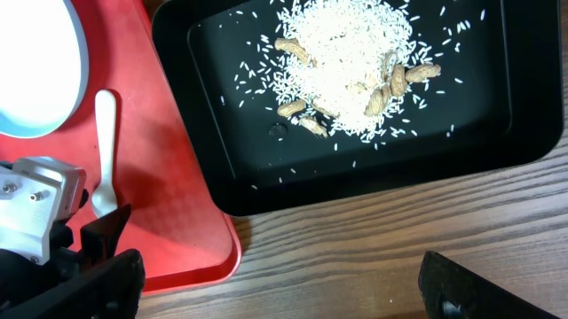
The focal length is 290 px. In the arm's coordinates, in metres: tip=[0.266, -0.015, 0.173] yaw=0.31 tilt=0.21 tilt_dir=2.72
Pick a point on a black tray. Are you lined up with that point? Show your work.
Black tray: pixel (503, 110)
Where the gripper would land: (313, 142)
Error right in the picture ≈ 0.151 m
Error up in the picture ≈ 0.033 m
Picture right, in the arm's axes = (cos(yaw), sin(yaw)) = (cos(0.31), sin(0.31)) = (0.952, 0.305)
Picture up, in the arm's axes = (-sin(yaw), cos(yaw)) = (-0.305, 0.952)
Move = error right × picture right + error up × picture up = 0.151 × (0.952, 0.305) + 0.033 × (-0.305, 0.952) = (0.134, 0.077) m
Target = tip + move = (0.266, -0.015) + (0.134, 0.077) = (0.400, 0.062) m
Distance to move = √(0.134² + 0.077²) = 0.155 m
Lined up (within 0.02 m)? 0.155 ≥ 0.02, so no
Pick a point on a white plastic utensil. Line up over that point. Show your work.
White plastic utensil: pixel (103, 198)
Where the gripper would land: (313, 142)
Error right in the picture ≈ -0.232 m
Error up in the picture ≈ -0.074 m
Picture right, in the arm's axes = (cos(yaw), sin(yaw)) = (cos(0.31), sin(0.31)) = (0.952, 0.305)
Picture up, in the arm's axes = (-sin(yaw), cos(yaw)) = (-0.305, 0.952)
Move = error right × picture right + error up × picture up = -0.232 × (0.952, 0.305) + (-0.074) × (-0.305, 0.952) = (-0.198, -0.141) m
Target = tip + move = (0.266, -0.015) + (-0.198, -0.141) = (0.068, -0.156) m
Distance to move = √((-0.198)² + (-0.141)²) = 0.243 m
Lined up before the move (within 0.02 m)? 0.243 ≥ 0.02, so no
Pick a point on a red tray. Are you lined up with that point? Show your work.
Red tray: pixel (180, 231)
Where the gripper would land: (313, 142)
Error right in the picture ≈ -0.146 m
Error up in the picture ≈ -0.111 m
Picture right, in the arm's axes = (cos(yaw), sin(yaw)) = (cos(0.31), sin(0.31)) = (0.952, 0.305)
Picture up, in the arm's axes = (-sin(yaw), cos(yaw)) = (-0.305, 0.952)
Move = error right × picture right + error up × picture up = -0.146 × (0.952, 0.305) + (-0.111) × (-0.305, 0.952) = (-0.105, -0.150) m
Target = tip + move = (0.266, -0.015) + (-0.105, -0.150) = (0.161, -0.165) m
Distance to move = √((-0.105)² + (-0.150)²) = 0.183 m
Lined up (within 0.02 m)? 0.183 ≥ 0.02, so no
